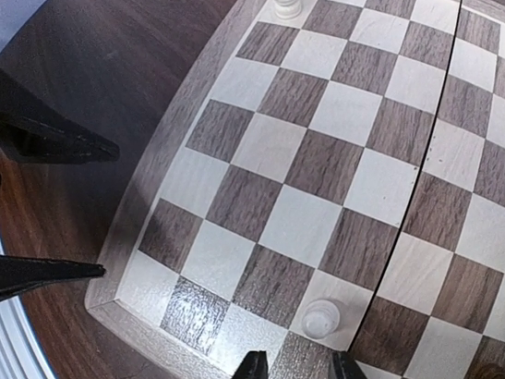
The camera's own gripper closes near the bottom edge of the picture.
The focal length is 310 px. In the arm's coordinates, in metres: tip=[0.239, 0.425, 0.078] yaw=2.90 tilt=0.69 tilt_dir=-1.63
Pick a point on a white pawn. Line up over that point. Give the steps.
White pawn: at (321, 314)
Spot straight below the gripper: (310, 344)
Error right in the image: about 0.005 m
Error up in the image: about 0.015 m
Image right, in the arm's axes = (cos(yaw), sin(yaw)) = (cos(2.90), sin(2.90)) = (-0.971, 0.239)
Image up, in the arm's axes = (-sin(yaw), cos(yaw)) = (-0.239, -0.971)
Move = error right * image right + error up * image up = 0.005 * (-0.971, 0.239) + 0.015 * (-0.239, -0.971) = (-0.008, -0.013) m
Target = tip + move = (0.239, 0.425) + (-0.008, -0.013) = (0.231, 0.412) m
Length of the move = sqrt((-0.008)^2 + (-0.013)^2) = 0.015 m
Lined up before the move (within 0.02 m)? 0.015 < 0.02, so yes
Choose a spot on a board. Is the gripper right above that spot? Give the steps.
Board: at (356, 166)
Spot straight below the gripper: (310, 344)
Error right in the image: about 0.023 m
Error up in the image: about 0.081 m
Image right, in the arm's axes = (cos(yaw), sin(yaw)) = (cos(2.90), sin(2.90)) = (-0.971, 0.239)
Image up, in the arm's axes = (-sin(yaw), cos(yaw)) = (-0.239, -0.971)
Move = error right * image right + error up * image up = 0.023 * (-0.971, 0.239) + 0.081 * (-0.239, -0.971) = (-0.042, -0.073) m
Target = tip + move = (0.239, 0.425) + (-0.042, -0.073) = (0.197, 0.352) m
Length of the move = sqrt((-0.042)^2 + (-0.073)^2) = 0.084 m
Lined up (within 0.02 m)? 0.084 >= 0.02, so no
